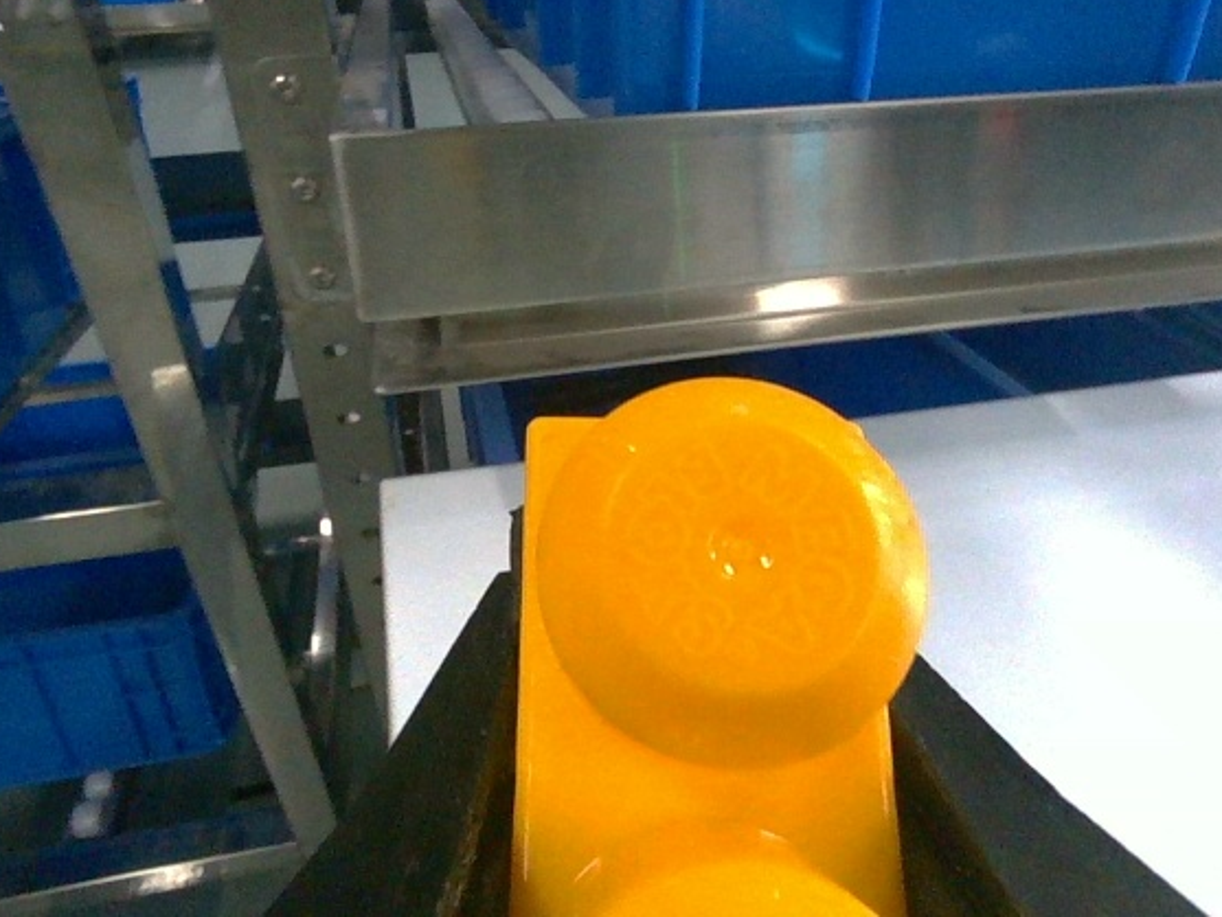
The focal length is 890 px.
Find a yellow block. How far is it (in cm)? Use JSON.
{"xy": [722, 615], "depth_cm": 6.2}
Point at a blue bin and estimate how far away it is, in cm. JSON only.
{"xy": [49, 674], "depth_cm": 76.0}
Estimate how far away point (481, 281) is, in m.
0.336
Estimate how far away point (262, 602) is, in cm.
58.7
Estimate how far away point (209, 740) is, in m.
0.830
